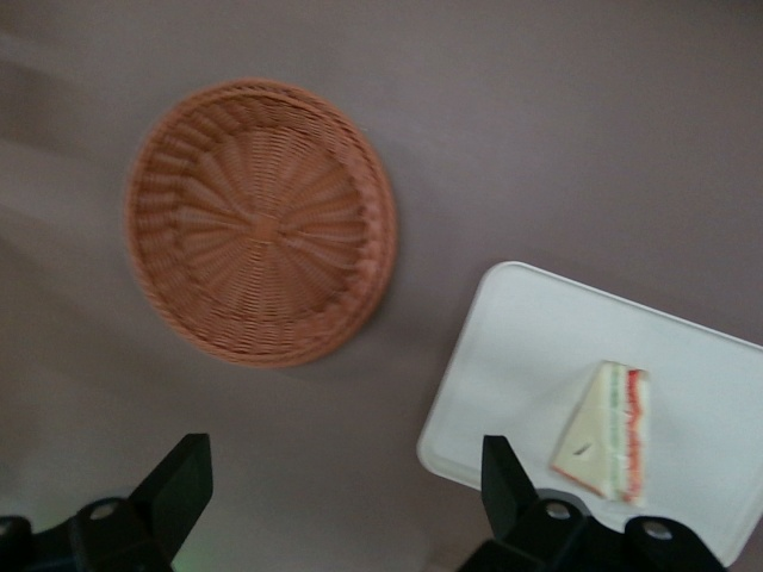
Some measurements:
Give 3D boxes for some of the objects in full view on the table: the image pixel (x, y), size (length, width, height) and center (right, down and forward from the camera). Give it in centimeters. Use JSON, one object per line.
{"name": "brown wicker basket", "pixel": [261, 221], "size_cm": [28.2, 28.2, 5.8], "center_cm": [-12.7, -6.1, 49.8]}

